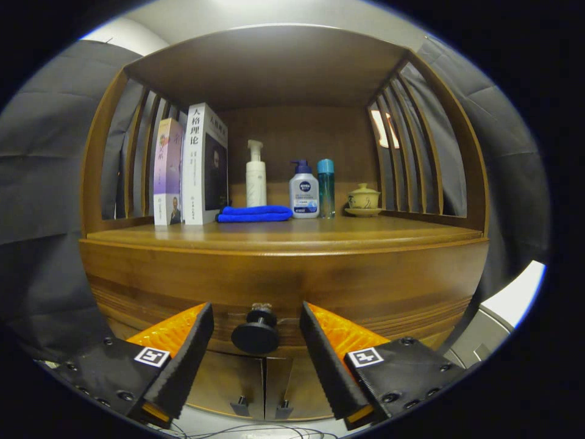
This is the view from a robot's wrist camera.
- distance to the point at [164, 183] minus distance to the point at [161, 294]: 13 cm
- the point at [169, 165] range from camera: 30 cm
- camera-to-point at [208, 275] distance: 16 cm
- the point at [124, 225] depth value: 25 cm
- range the point at [124, 225] to the point at [208, 275]: 23 cm
